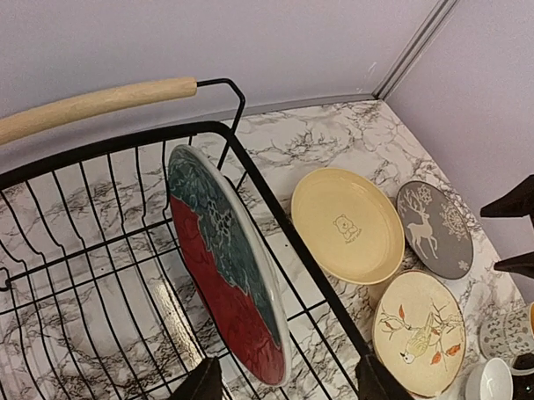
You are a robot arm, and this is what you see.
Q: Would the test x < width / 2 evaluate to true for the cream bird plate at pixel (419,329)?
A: no
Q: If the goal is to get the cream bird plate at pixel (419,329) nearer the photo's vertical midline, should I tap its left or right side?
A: right
